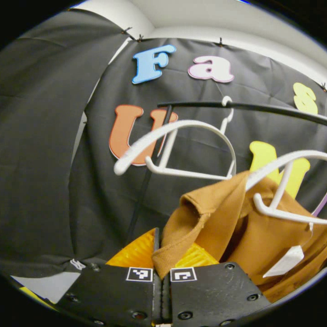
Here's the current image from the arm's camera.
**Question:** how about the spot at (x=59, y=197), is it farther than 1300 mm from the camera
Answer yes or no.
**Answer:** No

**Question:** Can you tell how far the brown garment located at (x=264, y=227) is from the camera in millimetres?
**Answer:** Approx. 140 mm

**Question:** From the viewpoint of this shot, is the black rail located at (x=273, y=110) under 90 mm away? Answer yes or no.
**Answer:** No

